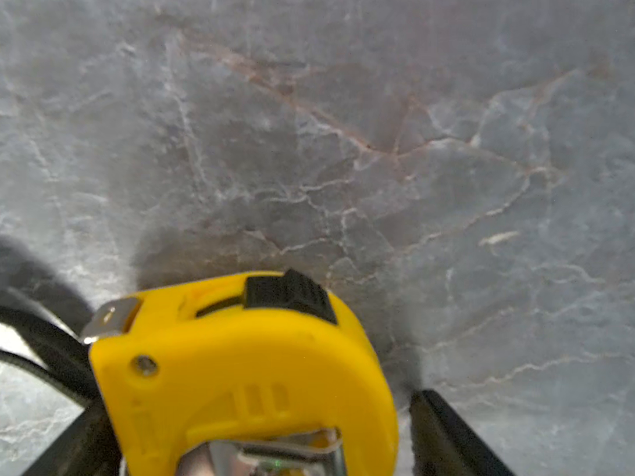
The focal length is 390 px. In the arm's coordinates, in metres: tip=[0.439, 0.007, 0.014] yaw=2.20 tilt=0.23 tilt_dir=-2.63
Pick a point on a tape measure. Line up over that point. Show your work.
Tape measure: pixel (245, 391)
Where the gripper would land: (265, 429)
Error right in the image ≈ -0.004 m
Error up in the image ≈ 0.025 m
Image right, in the arm's axes = (cos(yaw), sin(yaw)) = (cos(2.20), sin(2.20)) = (-0.589, 0.808)
Image up, in the arm's axes = (-sin(yaw), cos(yaw)) = (-0.808, -0.589)
Move = error right * image right + error up * image up = -0.004 * (-0.589, 0.808) + 0.025 * (-0.808, -0.589) = (-0.018, -0.018) m
Target = tip + move = (0.439, 0.007) + (-0.018, -0.018) = (0.421, -0.011) m
Distance to move = sqrt((-0.018)^2 + (-0.018)^2) = 0.025 m
Lined up before the move (within 0.02 m)? 0.025 >= 0.02, so no
